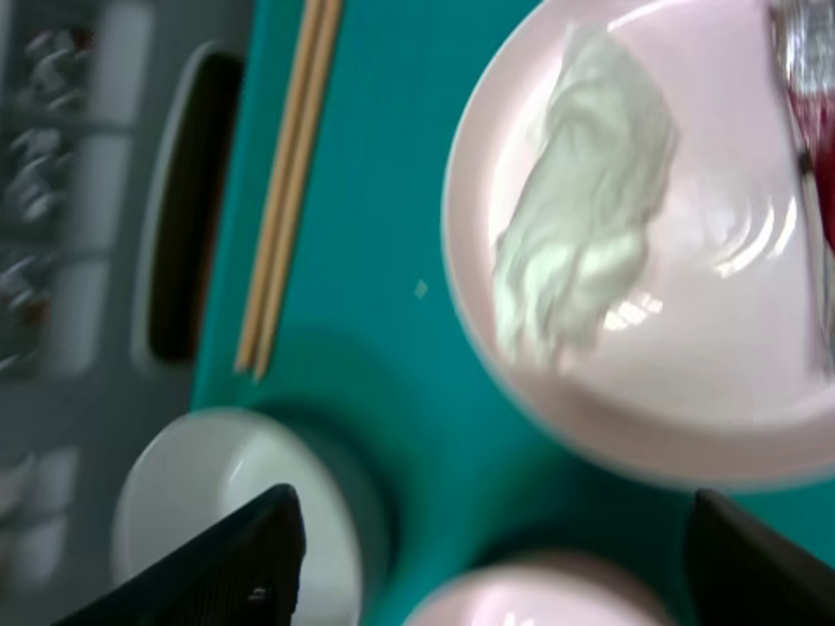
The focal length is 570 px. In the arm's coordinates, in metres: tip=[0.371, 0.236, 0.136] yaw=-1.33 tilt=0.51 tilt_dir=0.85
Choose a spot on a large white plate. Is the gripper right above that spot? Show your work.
Large white plate: at (701, 400)
Spot straight below the gripper: (592, 399)
Offset right in the image ~ 0.040 m
Offset up in the image ~ 0.002 m
Image right, in the arm's axes = (cos(yaw), sin(yaw)) = (cos(-1.33), sin(-1.33)) = (0.238, -0.971)
Image up, in the arm's axes = (-sin(yaw), cos(yaw)) = (0.971, 0.238)
Move = offset right * image right + offset up * image up = 0.040 * (0.238, -0.971) + 0.002 * (0.971, 0.238) = (0.011, -0.038) m
Goal = tip + move = (0.371, 0.236) + (0.011, -0.038) = (0.382, 0.198) m
Distance to move = sqrt(0.011**2 + (-0.038)**2) = 0.040 m
Lined up (within 0.02 m)? 0.040 >= 0.02, so no
